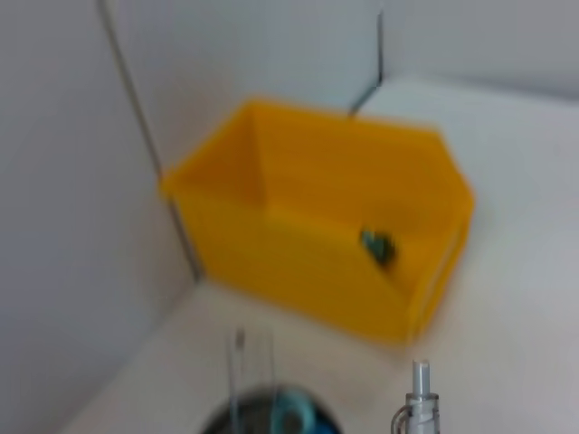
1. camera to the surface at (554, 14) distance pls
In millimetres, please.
That's 617 millimetres.
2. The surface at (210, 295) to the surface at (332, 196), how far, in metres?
Straight line: 0.15 metres.
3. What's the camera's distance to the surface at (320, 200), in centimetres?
I'd say 54 centimetres.
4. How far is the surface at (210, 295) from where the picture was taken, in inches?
The surface at (210, 295) sits about 20 inches away.
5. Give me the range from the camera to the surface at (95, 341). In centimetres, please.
It's about 44 centimetres away.
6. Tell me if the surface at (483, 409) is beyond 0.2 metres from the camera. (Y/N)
Y
